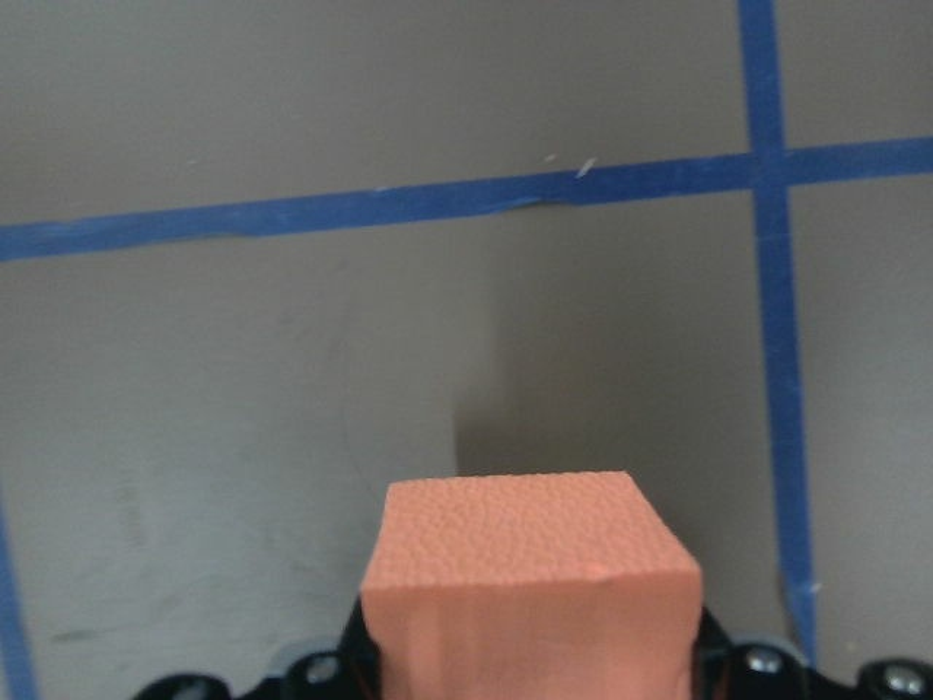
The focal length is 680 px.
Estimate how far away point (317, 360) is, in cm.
19.2
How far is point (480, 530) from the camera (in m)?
0.139
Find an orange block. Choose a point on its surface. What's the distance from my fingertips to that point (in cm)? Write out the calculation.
Where the fingertips would meet: at (519, 596), depth ≈ 16.0 cm
Orange block: at (540, 586), depth ≈ 12.0 cm
Ahead = object depth - fingertip depth = 12.0 - 16.0 = -4.0 cm
Right of the fingertips ≈ 0.1 cm
Down from the fingertips ≈ -1.6 cm
Straight-line distance = √(ahead² + right² + down²) = √((-4.0)² + 0.1² + (-1.6)²) = 4.3 cm
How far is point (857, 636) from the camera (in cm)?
19.8
